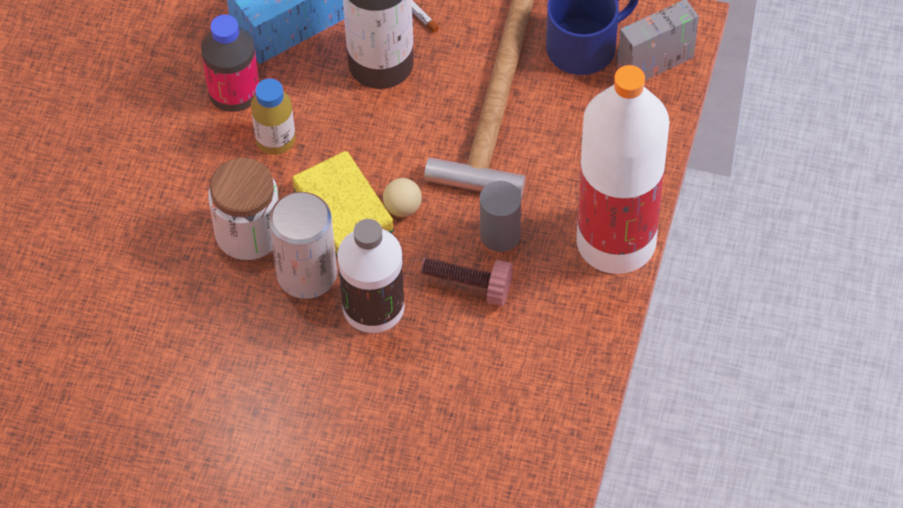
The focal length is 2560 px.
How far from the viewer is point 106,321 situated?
2.779m

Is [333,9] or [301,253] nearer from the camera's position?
[301,253]

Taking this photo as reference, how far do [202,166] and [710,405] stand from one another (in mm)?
973

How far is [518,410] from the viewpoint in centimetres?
271.7

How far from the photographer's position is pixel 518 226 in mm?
2796

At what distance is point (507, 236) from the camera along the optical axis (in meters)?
2.792

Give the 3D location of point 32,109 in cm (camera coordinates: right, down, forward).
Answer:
(-47.9, -16.5, 292.4)

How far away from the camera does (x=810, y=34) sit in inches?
152.32

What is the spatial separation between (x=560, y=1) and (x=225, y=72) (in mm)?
396

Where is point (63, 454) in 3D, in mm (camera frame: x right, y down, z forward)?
(-409, 212, 2696)

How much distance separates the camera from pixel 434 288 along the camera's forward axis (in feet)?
9.170

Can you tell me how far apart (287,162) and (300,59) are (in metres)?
0.142

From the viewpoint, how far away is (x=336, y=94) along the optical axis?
2.930 m

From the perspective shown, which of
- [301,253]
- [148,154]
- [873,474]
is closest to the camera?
[301,253]

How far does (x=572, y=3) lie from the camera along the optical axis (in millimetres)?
2949

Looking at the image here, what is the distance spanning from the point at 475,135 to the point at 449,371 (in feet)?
0.960

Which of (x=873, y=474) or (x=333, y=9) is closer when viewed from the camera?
(x=333, y=9)
